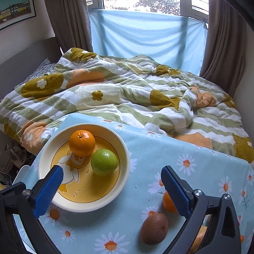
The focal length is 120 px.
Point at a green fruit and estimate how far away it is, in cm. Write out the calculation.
Position in the image: (104, 162)
Edges: (91, 162), (119, 162)
Apparent span = 119 − 91 = 28 px
Physical span ≈ 5.1 cm
Depth = focal length × physical span / apparent span = 120 × 5.1 / 28 = 21.9 cm
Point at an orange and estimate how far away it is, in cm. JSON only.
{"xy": [82, 142], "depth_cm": 23.5}
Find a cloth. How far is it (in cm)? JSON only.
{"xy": [198, 168], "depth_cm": 22.3}
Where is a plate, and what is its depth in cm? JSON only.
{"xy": [124, 172], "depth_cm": 21.1}
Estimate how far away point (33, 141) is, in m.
0.565
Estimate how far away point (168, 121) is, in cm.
45.6
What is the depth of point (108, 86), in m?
0.673
